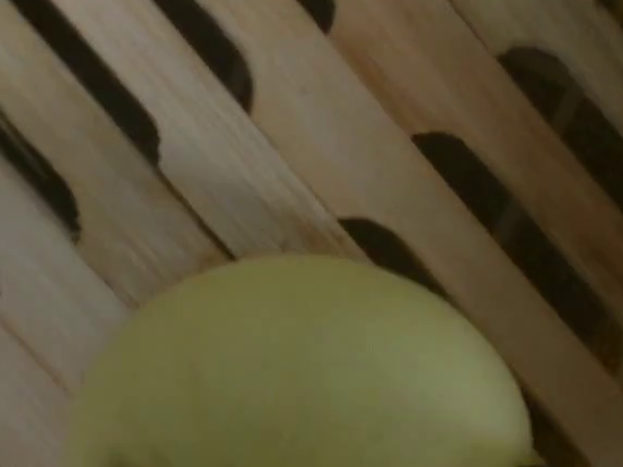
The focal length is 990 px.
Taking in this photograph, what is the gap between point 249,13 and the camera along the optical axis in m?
0.13

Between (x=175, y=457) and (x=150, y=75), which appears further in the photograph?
(x=150, y=75)

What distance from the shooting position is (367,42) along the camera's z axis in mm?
131

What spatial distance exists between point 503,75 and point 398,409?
1.95 inches

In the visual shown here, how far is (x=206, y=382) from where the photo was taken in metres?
0.11

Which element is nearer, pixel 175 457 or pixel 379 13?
pixel 175 457

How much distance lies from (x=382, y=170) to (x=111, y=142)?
36 mm

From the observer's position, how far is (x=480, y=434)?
109mm

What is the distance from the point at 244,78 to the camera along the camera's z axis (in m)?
0.13

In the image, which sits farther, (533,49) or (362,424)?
(533,49)

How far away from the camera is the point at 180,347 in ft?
0.36

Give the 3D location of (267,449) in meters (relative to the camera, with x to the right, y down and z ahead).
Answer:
(-0.005, 0.023, 0.105)

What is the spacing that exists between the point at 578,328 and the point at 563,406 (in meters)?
0.01

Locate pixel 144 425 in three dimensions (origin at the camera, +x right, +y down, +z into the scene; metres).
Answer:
(-0.019, 0.021, 0.109)

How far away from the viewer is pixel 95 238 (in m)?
0.13

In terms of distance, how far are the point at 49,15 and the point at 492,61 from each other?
5.9cm

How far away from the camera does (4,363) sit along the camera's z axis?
0.13m

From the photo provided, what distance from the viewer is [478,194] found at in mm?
133

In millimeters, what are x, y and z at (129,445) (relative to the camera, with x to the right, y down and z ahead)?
(-20, 24, 109)

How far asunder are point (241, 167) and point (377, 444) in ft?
0.14
